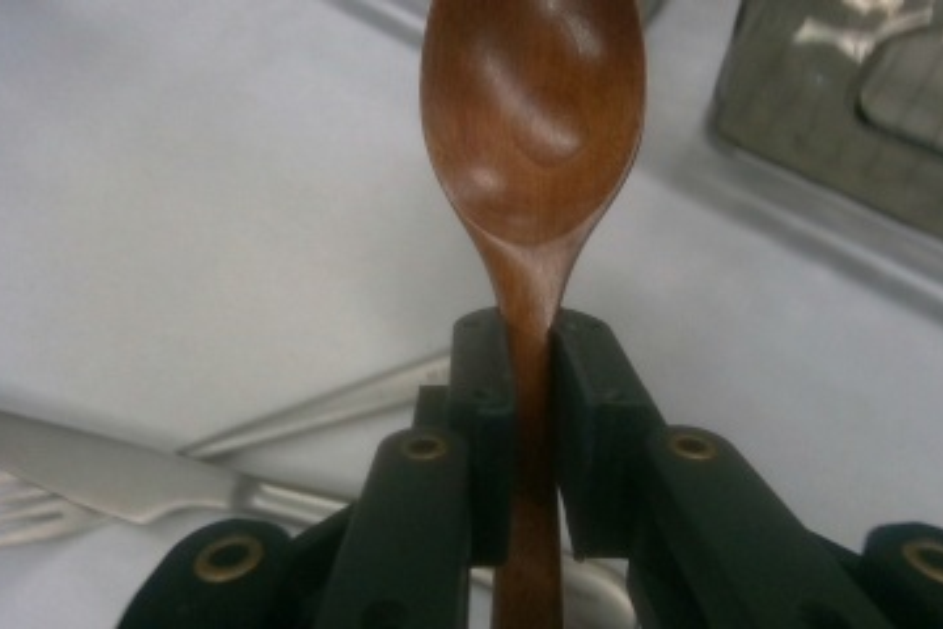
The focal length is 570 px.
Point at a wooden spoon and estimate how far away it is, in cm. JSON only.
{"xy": [533, 61], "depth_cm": 8.3}
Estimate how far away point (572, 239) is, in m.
0.08
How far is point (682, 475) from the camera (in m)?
0.06
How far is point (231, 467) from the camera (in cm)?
16.7
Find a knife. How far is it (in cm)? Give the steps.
Position in the image: (132, 480)
Edges: (116, 515), (134, 446)
Span in pixels = √((134 − 116)² + (515 − 446)²) = 71 px
True span ≈ 2.0 cm
Distance from the camera = focal length × true span / span in pixels = 570 × 2.0 / 71 = 16.1 cm
